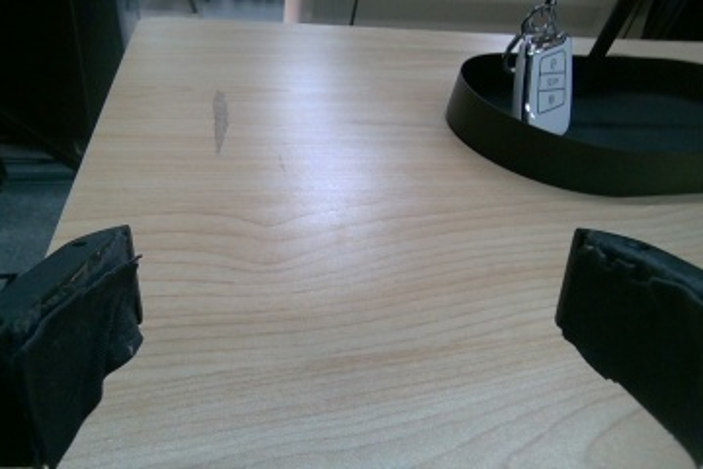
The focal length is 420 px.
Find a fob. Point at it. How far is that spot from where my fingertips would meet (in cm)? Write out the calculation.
Where the fingertips would meet: pixel (343, 258), depth ~ 11.2 cm
Fob: pixel (541, 100), depth ~ 26.8 cm
Forward = object depth - fingertip depth = 26.8 - 11.2 = 15.6 cm
Right of the fingertips ~ 14.2 cm
Down from the fingertips ~ -9.2 cm
Total distance = sqrt(forward**2 + right**2 + down**2) = sqrt(15.6**2 + 14.2**2 + (-9.2)**2) = 23.0 cm
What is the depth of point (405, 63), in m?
0.399
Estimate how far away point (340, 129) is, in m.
0.279
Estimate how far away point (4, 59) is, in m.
1.086
